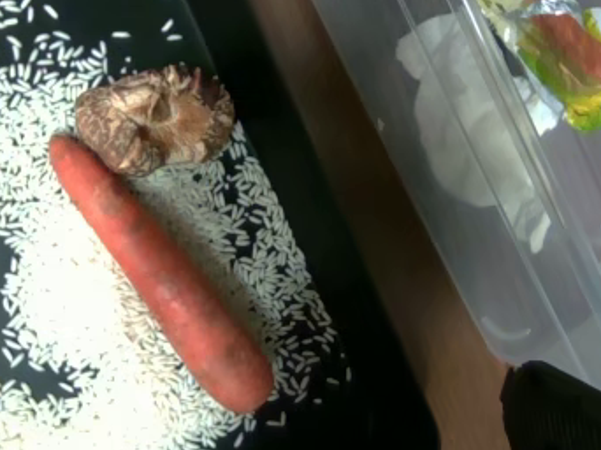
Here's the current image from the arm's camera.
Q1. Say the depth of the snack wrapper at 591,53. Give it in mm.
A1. 229 mm

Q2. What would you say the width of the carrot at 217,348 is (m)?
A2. 0.023 m

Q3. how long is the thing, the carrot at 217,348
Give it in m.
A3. 0.136 m

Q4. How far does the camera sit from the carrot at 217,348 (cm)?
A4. 22.3 cm

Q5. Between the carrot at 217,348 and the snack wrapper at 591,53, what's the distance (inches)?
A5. 7.5 in

